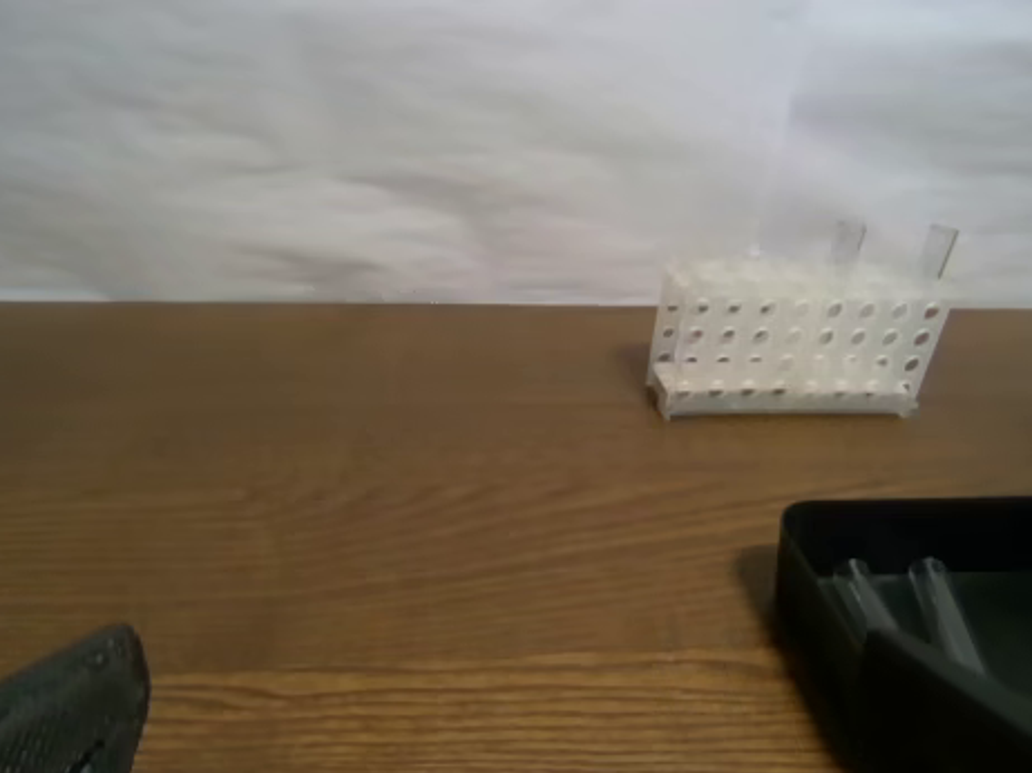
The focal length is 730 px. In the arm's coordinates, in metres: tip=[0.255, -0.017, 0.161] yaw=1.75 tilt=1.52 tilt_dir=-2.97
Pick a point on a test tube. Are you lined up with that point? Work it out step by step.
Test tube: at (948, 628)
Spot straight below the gripper: below the image
Offset right in the image ≈ 0.204 m
Offset up in the image ≈ 0.180 m
Image right, in the arm's axes = (cos(yaw), sin(yaw)) = (cos(1.75), sin(1.75)) = (-0.178, 0.984)
Image up, in the arm's axes = (-sin(yaw), cos(yaw)) = (-0.984, -0.178)
Move = offset right × image right + offset up × image up = 0.204 × (-0.178, 0.984) + 0.180 × (-0.984, -0.178) = (-0.213, 0.169) m
Goal = tip + move = (0.255, -0.017) + (-0.213, 0.169) = (0.042, 0.152) m
Length of the move = √((-0.213)² + 0.169²) = 0.272 m
Lined up (within 0.02 m)? 0.272 ≥ 0.02, so no
